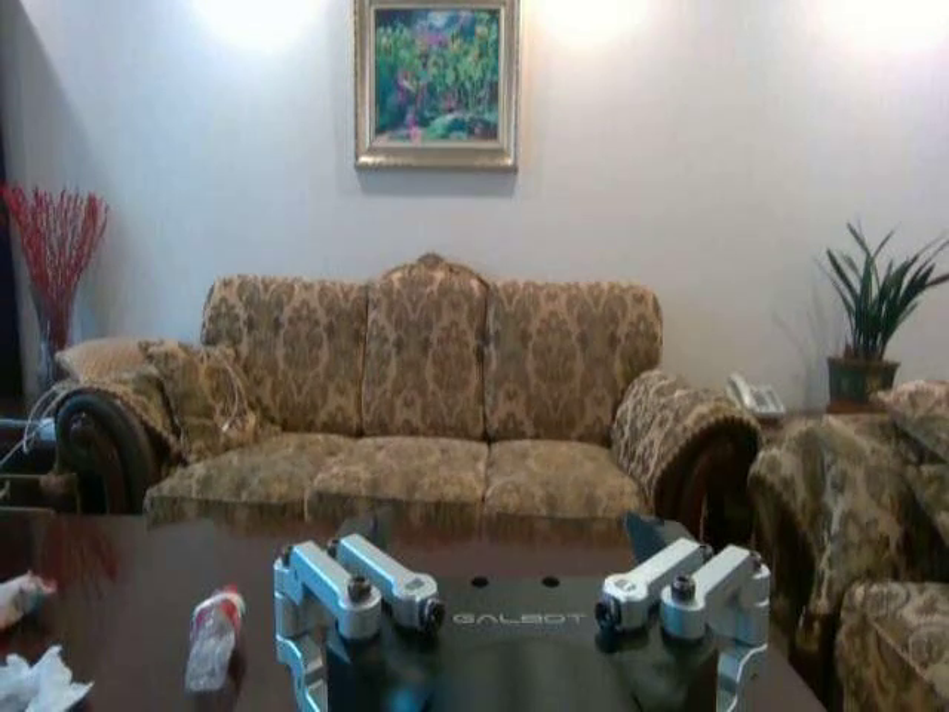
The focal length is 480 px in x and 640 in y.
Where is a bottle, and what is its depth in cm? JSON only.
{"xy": [215, 619], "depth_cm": 65.9}
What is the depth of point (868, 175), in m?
2.281
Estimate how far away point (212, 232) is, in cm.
244.5
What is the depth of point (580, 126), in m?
2.328
